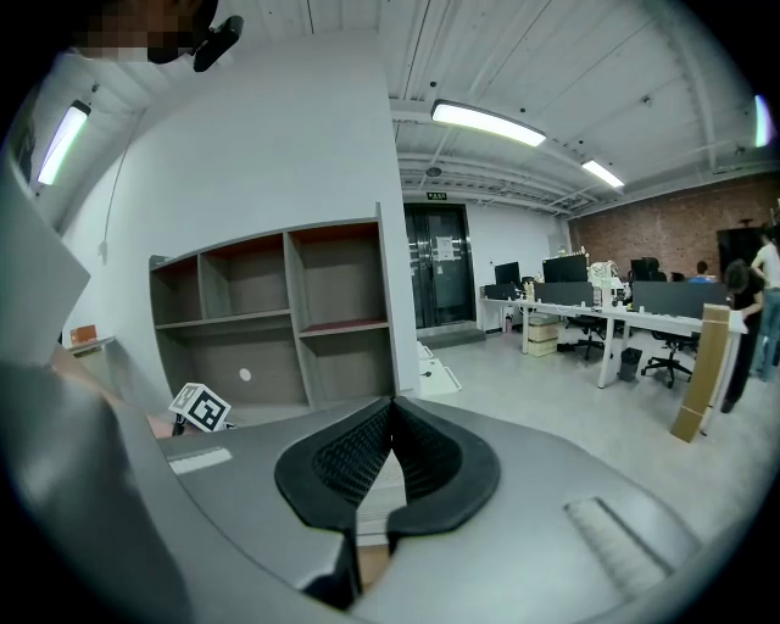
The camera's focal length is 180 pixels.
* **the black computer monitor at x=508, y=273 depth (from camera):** 270 centimeters.
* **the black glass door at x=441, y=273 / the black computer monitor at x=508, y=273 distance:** 122 centimeters.
